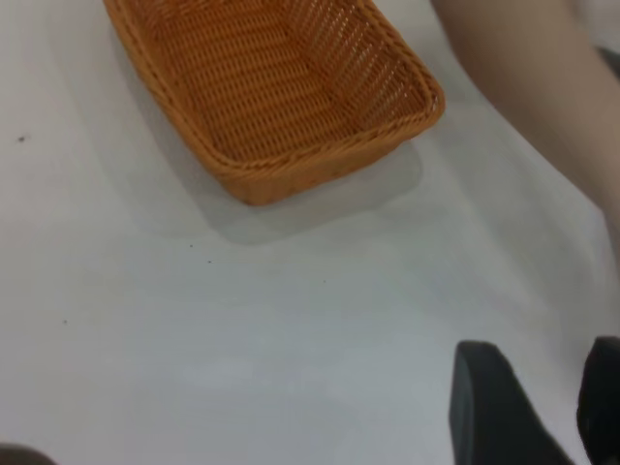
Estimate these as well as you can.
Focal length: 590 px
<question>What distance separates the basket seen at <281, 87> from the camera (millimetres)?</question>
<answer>551 mm</answer>
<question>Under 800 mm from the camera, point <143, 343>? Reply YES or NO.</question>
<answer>YES</answer>
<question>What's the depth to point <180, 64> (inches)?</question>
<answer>21.4 in</answer>
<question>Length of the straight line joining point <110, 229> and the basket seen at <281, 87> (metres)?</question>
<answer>0.206 m</answer>
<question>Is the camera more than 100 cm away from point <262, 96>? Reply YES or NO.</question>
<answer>NO</answer>
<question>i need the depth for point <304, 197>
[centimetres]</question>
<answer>50.2 cm</answer>
